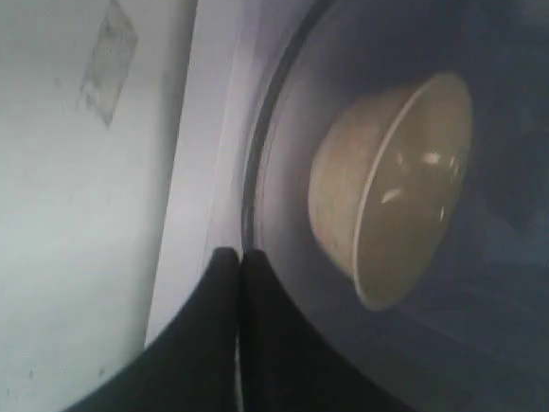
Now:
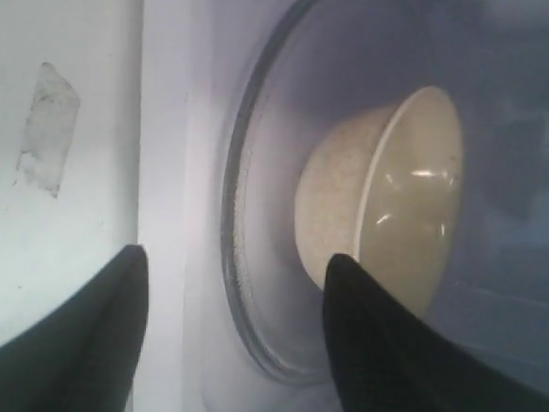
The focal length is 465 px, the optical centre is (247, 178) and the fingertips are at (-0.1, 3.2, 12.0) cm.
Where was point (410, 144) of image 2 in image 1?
[424, 125]
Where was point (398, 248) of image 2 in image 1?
[397, 224]
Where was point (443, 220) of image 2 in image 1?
[443, 205]
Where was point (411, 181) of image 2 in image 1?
[419, 163]
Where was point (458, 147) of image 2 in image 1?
[468, 137]
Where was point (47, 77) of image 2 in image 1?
[113, 12]
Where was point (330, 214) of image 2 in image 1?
[342, 178]
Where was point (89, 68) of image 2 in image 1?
[149, 10]
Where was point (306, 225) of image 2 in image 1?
[319, 186]
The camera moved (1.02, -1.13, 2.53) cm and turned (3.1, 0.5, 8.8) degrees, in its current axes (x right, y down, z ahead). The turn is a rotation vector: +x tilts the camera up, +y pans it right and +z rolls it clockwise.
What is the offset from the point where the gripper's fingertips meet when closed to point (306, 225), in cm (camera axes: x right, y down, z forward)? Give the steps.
Same point in image 1: (319, 186)
Lens distortion: small
Corrected for the turn = (319, 186) rotated by (-3.1, -0.5, -8.8) degrees = (317, 200)
Shift in y = 200 - 225 = -25 px
Pixels from centre = 200 - 178 = 22 px
Depth = (focal length * move down - pixels from centre * move ahead) / shift = (465 * (-1.13) - 22 * 2.53) / (-25) = (-525.45 - 55.66) / (-25) = -581.11 / (-25) = 23.2 cm
Right of the camera = (x - centre x) * depth / focal length = (306 - 247) * 23.2 / 465 = 2.9 cm
Down from the camera = (y - centre y) * depth / focal length = (225 - 178) * 23.2 / 465 = 2.3 cm
Offset = (right, down, depth) - fingertips = (2.9, 2.3, 23.2) - (-0.1, 3.2, 12.0) = (3.0, -0.9, 11.2) cm
Between the fingers? no
